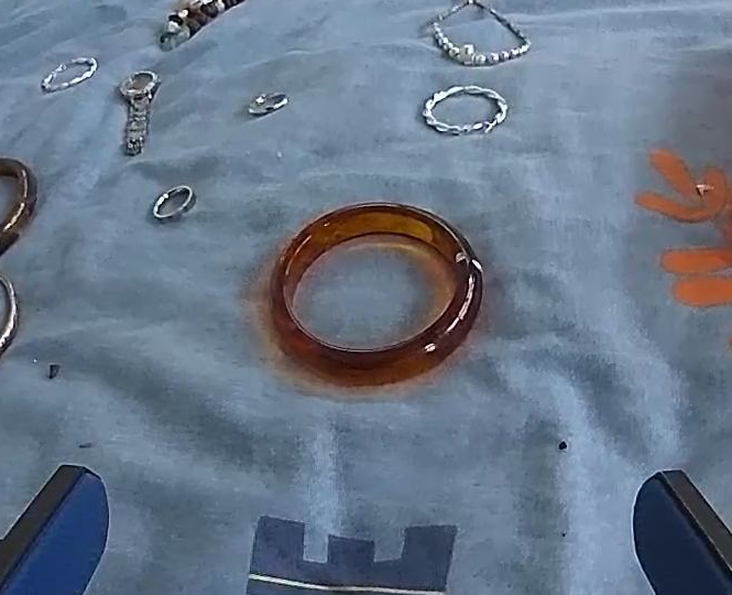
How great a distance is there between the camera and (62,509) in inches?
3.69

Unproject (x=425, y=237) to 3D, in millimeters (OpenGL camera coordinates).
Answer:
(22, 22, -254)

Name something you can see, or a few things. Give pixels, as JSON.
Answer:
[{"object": "twisted silver bracelet", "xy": [463, 108]}, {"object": "amber bangle", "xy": [375, 295]}, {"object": "chain necklace", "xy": [474, 18]}]

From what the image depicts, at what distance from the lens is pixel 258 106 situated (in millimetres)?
337

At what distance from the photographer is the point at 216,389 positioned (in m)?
0.224

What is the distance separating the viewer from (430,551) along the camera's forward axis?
180 millimetres

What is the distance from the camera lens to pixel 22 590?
0.077 metres

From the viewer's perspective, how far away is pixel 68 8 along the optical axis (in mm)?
496

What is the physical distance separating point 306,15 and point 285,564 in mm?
334

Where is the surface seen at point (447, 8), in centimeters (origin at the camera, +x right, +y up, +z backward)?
(5.0, 17.8, -39.1)

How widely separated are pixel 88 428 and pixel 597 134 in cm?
24.0

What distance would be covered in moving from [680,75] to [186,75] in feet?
0.911

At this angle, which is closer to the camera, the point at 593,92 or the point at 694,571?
the point at 694,571

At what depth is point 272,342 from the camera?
235mm

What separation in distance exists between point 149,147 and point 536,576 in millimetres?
274

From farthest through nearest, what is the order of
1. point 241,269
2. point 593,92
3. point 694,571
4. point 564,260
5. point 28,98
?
point 28,98 > point 593,92 > point 241,269 > point 564,260 > point 694,571

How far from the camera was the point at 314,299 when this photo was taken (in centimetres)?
24.4

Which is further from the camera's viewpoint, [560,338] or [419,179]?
[419,179]
